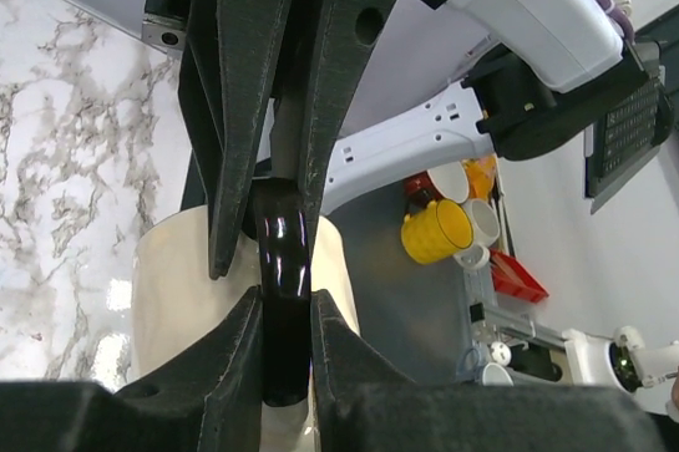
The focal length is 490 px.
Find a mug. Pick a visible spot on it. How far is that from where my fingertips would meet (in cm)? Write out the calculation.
Where the fingertips would meet: pixel (288, 295), depth ~ 14.9 cm
Mug: pixel (474, 258), depth ~ 85.6 cm
Ahead = object depth - fingertip depth = 85.6 - 14.9 = 70.7 cm
Right of the fingertips ~ 29.5 cm
Down from the fingertips ~ 2.4 cm
Total distance = sqrt(ahead**2 + right**2 + down**2) = sqrt(70.7**2 + 29.5**2 + 2.4**2) = 76.6 cm
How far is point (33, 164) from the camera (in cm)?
50.3
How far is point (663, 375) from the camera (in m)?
0.86
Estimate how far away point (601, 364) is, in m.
0.88
